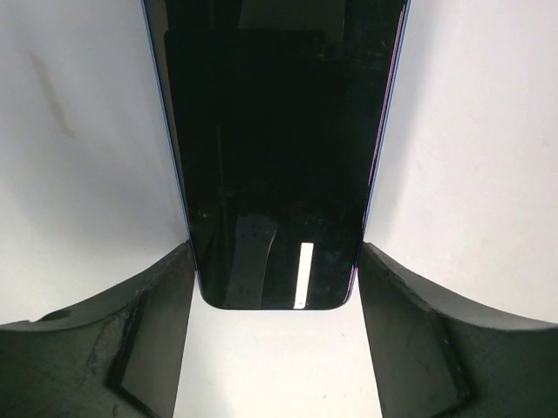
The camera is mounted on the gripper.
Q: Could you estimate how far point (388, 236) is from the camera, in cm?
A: Around 15 cm
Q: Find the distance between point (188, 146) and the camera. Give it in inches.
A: Around 4 in
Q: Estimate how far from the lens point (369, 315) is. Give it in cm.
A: Around 13 cm
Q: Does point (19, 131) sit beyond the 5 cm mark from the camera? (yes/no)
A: Yes
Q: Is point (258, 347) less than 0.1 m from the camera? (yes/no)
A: No
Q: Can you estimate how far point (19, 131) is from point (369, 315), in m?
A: Around 0.14 m
